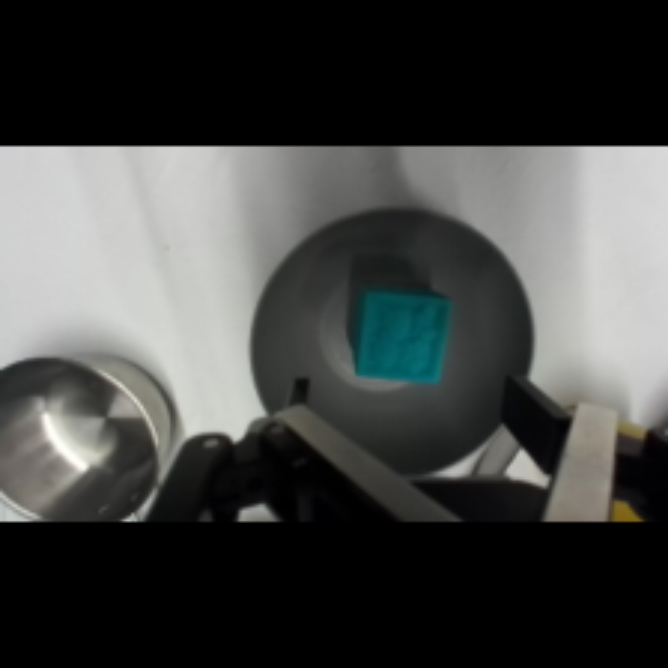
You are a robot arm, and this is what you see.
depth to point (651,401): 12 inches
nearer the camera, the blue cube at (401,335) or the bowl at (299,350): the blue cube
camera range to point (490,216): 10 inches
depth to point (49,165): 10 inches
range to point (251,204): 10 inches
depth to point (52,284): 11 inches
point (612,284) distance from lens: 11 inches
